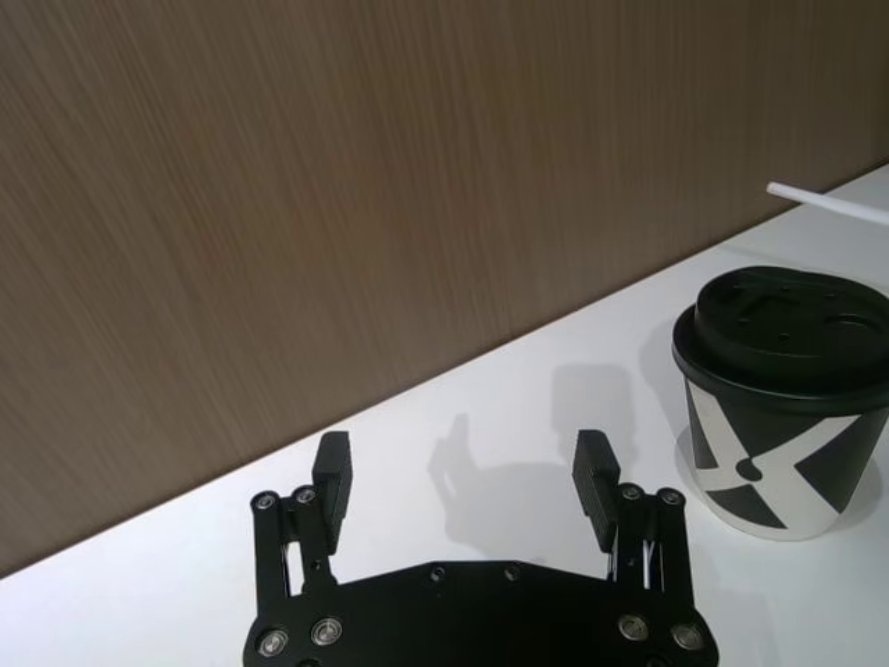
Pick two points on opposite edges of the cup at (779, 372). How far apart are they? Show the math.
Physical size ≈ 12.5 cm
Endpoints: (779, 267), (779, 539)
Size in pixels = 539 - 267 = 272 px
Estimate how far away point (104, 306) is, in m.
0.310
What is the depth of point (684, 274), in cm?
48.5
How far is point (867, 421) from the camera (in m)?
0.203
